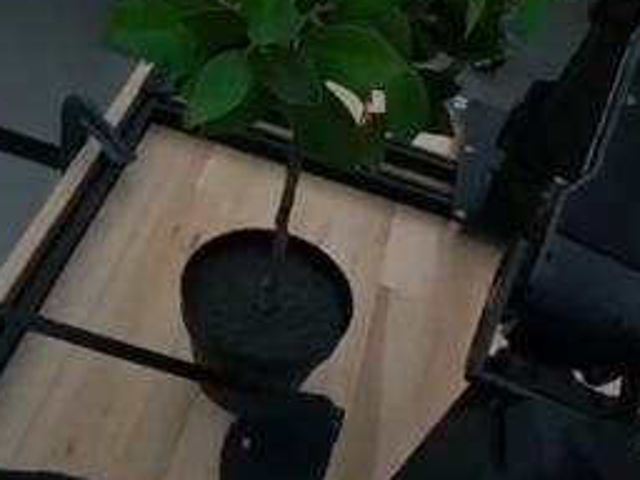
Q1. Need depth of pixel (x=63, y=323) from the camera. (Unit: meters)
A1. Around 0.640m.

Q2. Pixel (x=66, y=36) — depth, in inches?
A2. I'd say 93.8in.

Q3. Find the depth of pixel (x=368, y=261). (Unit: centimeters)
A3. Its depth is about 77.1cm.

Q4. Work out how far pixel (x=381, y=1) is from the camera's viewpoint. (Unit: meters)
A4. 0.333m, roughly.

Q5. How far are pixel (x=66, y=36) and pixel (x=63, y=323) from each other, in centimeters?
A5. They're about 190.6cm apart.

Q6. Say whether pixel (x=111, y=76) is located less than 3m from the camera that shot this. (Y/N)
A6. Y.

